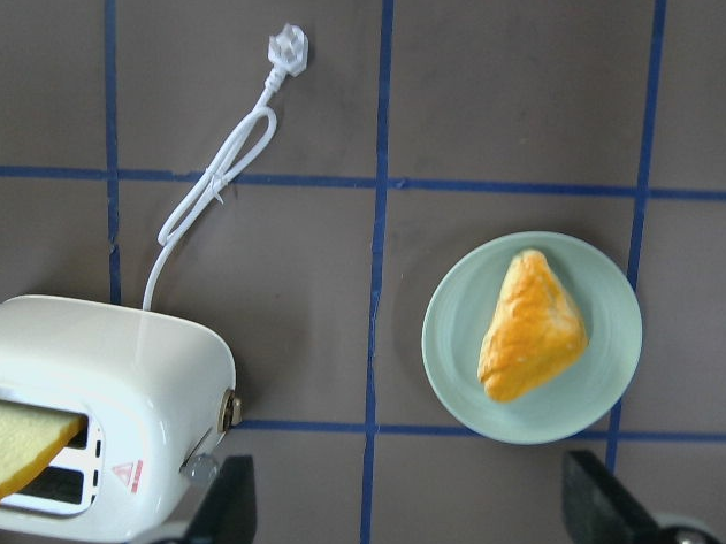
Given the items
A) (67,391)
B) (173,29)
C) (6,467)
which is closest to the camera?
(6,467)

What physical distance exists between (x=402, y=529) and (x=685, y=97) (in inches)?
19.11

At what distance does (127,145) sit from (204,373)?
21.9 cm

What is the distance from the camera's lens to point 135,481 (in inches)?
13.91

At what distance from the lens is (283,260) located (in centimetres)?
49.3

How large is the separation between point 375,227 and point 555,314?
174mm

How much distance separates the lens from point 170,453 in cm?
36.1

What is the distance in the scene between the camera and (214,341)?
47.3 centimetres

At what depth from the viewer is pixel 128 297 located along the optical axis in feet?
1.648

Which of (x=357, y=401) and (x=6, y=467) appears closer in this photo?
(x=6, y=467)

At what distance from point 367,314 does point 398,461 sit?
5.93 inches

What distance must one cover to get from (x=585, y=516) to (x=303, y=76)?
42.3 centimetres

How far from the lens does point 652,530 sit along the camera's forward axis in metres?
0.108

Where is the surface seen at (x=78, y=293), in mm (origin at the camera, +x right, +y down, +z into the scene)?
(-267, 21, 503)

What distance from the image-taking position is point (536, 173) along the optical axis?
47.7 centimetres

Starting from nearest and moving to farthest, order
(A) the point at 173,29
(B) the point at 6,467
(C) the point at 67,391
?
(B) the point at 6,467, (C) the point at 67,391, (A) the point at 173,29

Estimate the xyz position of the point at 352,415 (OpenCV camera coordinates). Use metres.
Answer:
(-0.010, 0.139, 0.514)

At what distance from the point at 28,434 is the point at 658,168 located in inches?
21.10

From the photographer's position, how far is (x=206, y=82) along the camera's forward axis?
471mm

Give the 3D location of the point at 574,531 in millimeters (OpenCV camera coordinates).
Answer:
(55, 68, 138)

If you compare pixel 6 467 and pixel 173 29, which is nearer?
pixel 6 467

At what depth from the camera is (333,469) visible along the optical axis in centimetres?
52.3

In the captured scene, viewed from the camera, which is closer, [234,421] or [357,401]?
[234,421]
